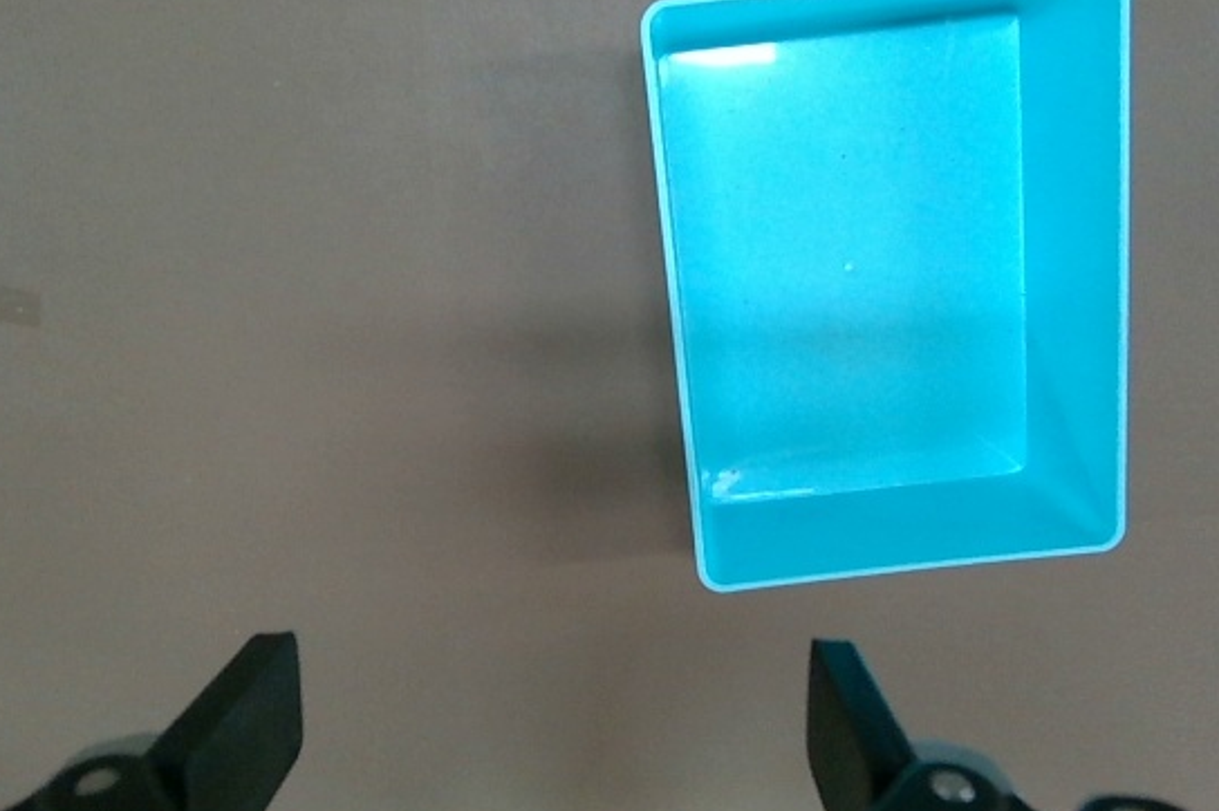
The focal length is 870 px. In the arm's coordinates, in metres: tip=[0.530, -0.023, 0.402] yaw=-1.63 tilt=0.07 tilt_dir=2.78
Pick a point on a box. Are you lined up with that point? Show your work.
Box: at (1074, 254)
Going straight down, the gripper lands at: (609, 327)
Gap right in the image ≈ 0.267 m
Gap up in the image ≈ 0.050 m
Image right, in the arm's axes = (cos(yaw), sin(yaw)) = (cos(-1.63), sin(-1.63)) = (-0.059, -0.998)
Image up, in the arm's axes = (-sin(yaw), cos(yaw)) = (0.998, -0.059)
Move = gap right · image right + gap up · image up = 0.267 · (-0.059, -0.998) + 0.050 · (0.998, -0.059) = (0.034, -0.269) m
New position = tip + move = (0.530, -0.023) + (0.034, -0.269) = (0.564, -0.292) m
Length of the move = √(0.034² + (-0.269)²) = 0.271 m
Lined up (within 0.02 m)? 0.271 ≥ 0.02, so no
